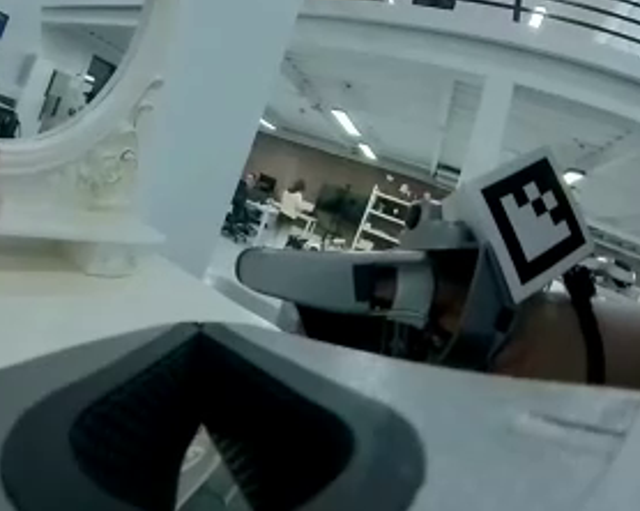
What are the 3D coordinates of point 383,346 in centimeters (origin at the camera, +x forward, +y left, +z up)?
(24.4, -4.2, -5.9)

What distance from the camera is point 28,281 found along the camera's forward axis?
42.7 centimetres

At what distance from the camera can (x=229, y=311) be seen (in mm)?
750

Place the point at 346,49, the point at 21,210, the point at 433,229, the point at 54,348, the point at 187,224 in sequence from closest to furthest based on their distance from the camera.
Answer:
1. the point at 433,229
2. the point at 54,348
3. the point at 21,210
4. the point at 187,224
5. the point at 346,49

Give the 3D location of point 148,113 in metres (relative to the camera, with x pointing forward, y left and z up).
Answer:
(0.618, 0.348, 0.288)

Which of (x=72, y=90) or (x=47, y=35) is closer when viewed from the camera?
(x=47, y=35)

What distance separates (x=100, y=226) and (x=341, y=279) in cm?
55.1

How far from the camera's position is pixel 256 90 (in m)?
1.054

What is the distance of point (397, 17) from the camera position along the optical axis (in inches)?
100.69

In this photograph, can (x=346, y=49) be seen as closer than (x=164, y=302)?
No

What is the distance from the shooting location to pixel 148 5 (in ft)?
1.660

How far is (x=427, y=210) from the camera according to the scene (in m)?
0.239

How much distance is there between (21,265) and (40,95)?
303mm

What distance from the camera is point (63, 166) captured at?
1.608ft

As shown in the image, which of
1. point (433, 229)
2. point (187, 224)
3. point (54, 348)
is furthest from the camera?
point (187, 224)

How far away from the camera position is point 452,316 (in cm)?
20.1

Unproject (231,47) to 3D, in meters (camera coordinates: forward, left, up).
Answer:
(0.798, 0.210, 0.553)

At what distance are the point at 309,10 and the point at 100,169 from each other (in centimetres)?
297.7

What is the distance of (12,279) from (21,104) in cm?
29.6

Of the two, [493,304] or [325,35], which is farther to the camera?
[325,35]

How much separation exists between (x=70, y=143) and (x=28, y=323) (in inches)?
12.82

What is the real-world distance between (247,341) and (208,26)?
0.823m

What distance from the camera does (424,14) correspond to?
2.518 m
